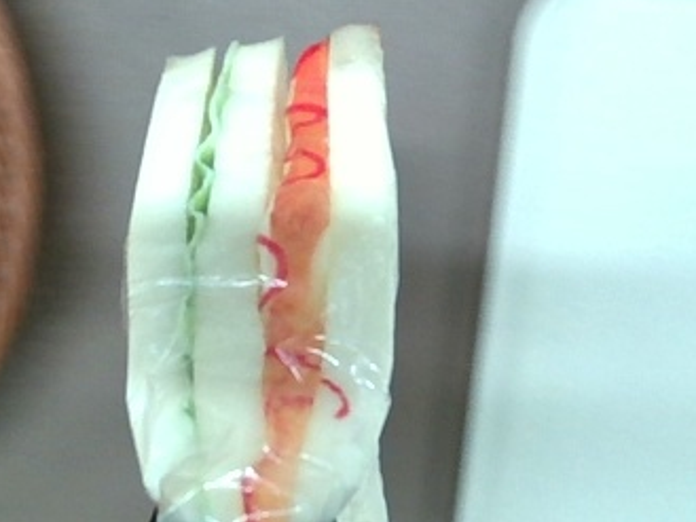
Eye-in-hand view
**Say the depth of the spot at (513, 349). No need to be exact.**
around 343 mm

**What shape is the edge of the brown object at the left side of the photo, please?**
Curved, like an arc

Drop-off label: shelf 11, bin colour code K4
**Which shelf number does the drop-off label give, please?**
Shelf 11

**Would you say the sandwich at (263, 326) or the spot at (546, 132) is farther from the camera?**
the spot at (546, 132)

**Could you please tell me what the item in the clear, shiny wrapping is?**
A wrapped sandwich

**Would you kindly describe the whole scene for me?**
A food item with white layers and green and orange-red fillings is held upright in clear wrapping over a grey surface. A pale, flat object with a rounded corner is on the right, and part of a brown, curved object shows at the left edge.

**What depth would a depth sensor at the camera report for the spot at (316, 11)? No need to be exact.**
around 317 mm

